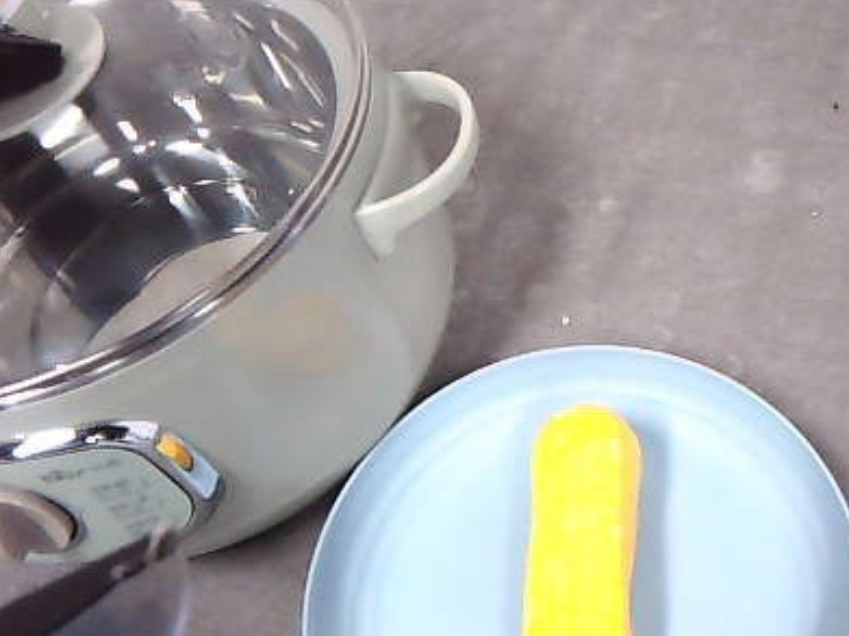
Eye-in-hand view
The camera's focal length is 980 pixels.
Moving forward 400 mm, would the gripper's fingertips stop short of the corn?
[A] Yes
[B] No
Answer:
B
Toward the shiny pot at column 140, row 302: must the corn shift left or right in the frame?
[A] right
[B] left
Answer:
B
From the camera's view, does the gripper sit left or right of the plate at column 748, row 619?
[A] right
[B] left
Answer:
B
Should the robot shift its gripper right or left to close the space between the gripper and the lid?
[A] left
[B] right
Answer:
A
